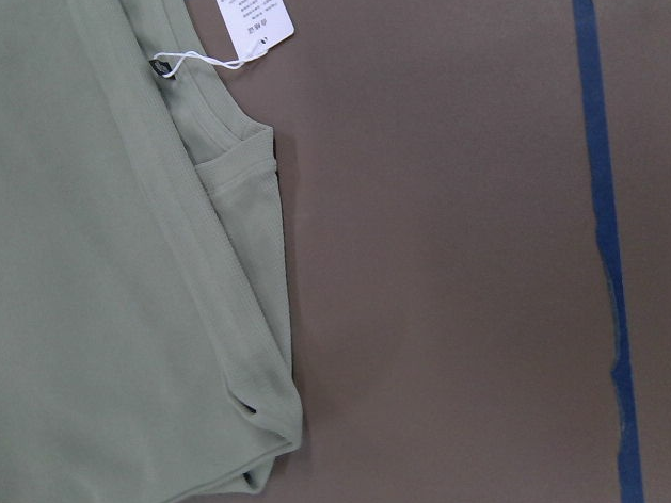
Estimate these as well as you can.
Query: How far away does the spot at (x=512, y=68) sit from the point where this was shot?
[A] 124 millimetres
[B] 261 millimetres
[C] 1148 millimetres
[D] 547 millimetres
Result: B
Query: Could you figure out which of the spot at (x=509, y=135) and the spot at (x=134, y=130) is farther away?
[A] the spot at (x=509, y=135)
[B] the spot at (x=134, y=130)
Result: B
Query: Where along the depth axis is the spot at (x=112, y=102), counting from the camera?
[A] 49 millimetres
[B] 338 millimetres
[C] 177 millimetres
[D] 93 millimetres
Result: B
Query: What's the range from the camera to the spot at (x=313, y=176)?
[A] 295 millimetres
[B] 547 millimetres
Result: A
Query: Distance of the spot at (x=158, y=181) from the lens?
[A] 320 millimetres
[B] 141 millimetres
[C] 93 millimetres
[D] 212 millimetres
Result: A
Query: Compute the depth of the spot at (x=97, y=104) in camera coordinates.
[A] 342 millimetres
[B] 693 millimetres
[C] 2841 millimetres
[D] 1403 millimetres
Result: A
Query: What's the straight distance from the spot at (x=97, y=104) over to the spot at (x=134, y=130)?
[A] 109 millimetres
[B] 66 millimetres
[C] 40 millimetres
Result: C
